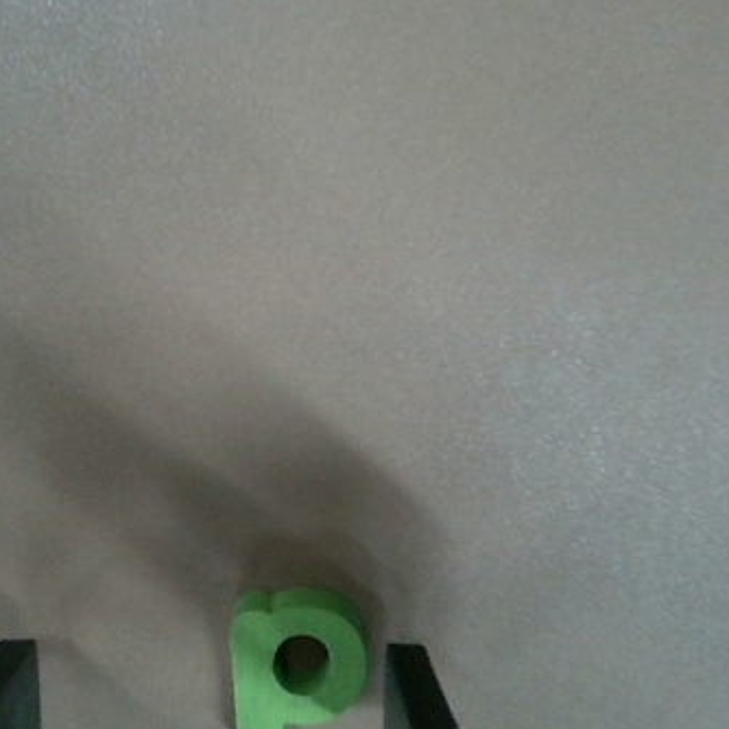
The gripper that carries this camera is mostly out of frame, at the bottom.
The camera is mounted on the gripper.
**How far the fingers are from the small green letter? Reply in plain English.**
2.2cm away.

